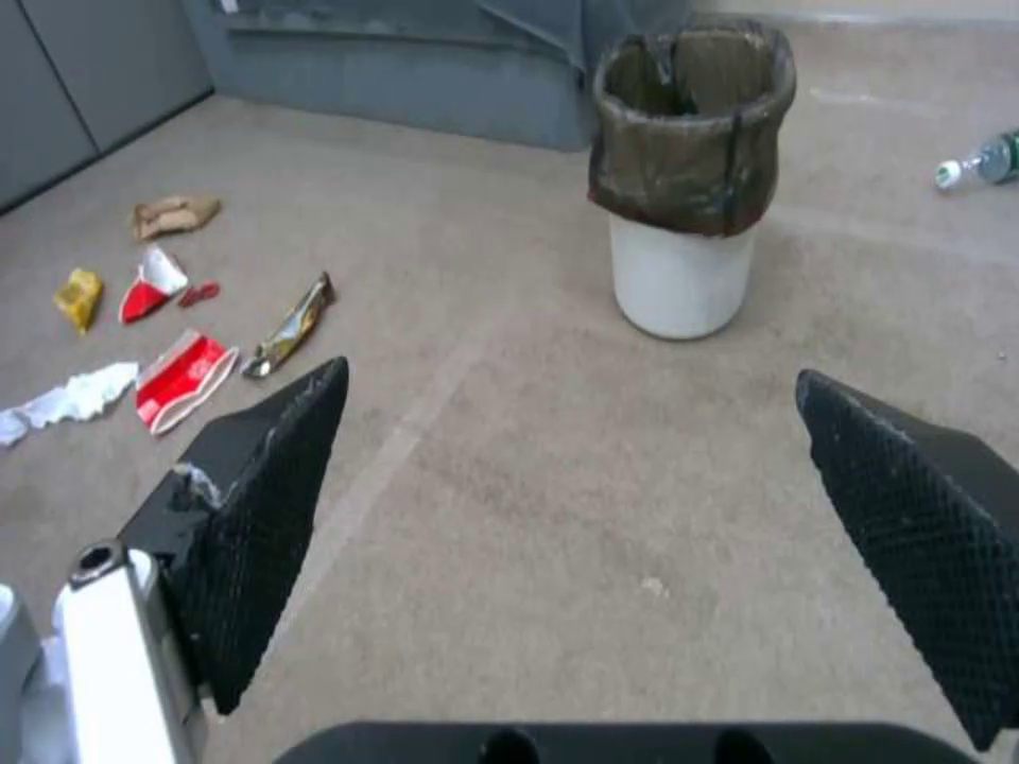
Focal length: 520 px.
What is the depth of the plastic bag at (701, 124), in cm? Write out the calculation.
Actual size ≈ 21.0 cm
Endpoints: (598, 112), (777, 134)
Size in pixels = √((777 - 598)² + (134 - 112)²) = 180 px
Depth = focal length · actual size / size in pixels = 520 · 21.0 / 180 = 60.7 cm
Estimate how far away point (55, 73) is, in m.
1.468
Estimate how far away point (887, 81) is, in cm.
116.3
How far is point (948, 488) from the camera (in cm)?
7.7
